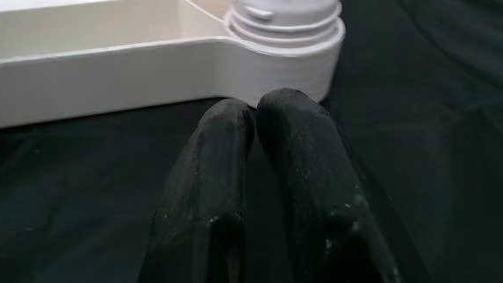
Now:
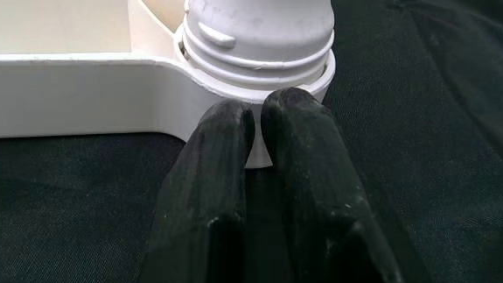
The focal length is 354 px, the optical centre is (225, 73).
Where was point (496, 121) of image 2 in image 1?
[456, 49]
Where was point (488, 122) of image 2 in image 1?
[451, 51]
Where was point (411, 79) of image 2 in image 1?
[392, 30]
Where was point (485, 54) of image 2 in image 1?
[448, 7]
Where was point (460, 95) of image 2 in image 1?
[429, 36]
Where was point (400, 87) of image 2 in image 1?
[384, 37]
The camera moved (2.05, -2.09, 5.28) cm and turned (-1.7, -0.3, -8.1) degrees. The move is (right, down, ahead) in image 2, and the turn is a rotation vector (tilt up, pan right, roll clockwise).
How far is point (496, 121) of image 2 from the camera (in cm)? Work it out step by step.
Match in image 1: (456, 49)
Lens distortion: small
Without the rotation = (456, 49) rotated by (1.7, 0.3, 8.1) degrees = (461, 71)
Shift in y = 71 − 121 = -50 px
Pixels from centre = 71 − 73 = -2 px
Depth = (focal length × move down − pixels from centre × move ahead) ÷ shift = (354 × (-2.09) − (-2) × 5.28) ÷ (-50) = (-739.86 − (-10.56)) ÷ (-50) = -729.3 ÷ (-50) = 14.6 cm
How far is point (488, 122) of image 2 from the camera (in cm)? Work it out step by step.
Match in image 1: (451, 51)
Lens distortion: small
Without the rotation = (451, 51) rotated by (1.7, 0.3, 8.1) degrees = (455, 73)
Shift in y = 73 − 122 = -49 px
Pixels from centre = 73 − 73 = 0 px
Depth = (focal length × move down − pixels from centre × move ahead) ÷ shift = (354 × (-2.09) − 0 × 5.28) ÷ (-49) = (-739.86 − 0) ÷ (-49) = -739.86 ÷ (-49) = 15.1 cm
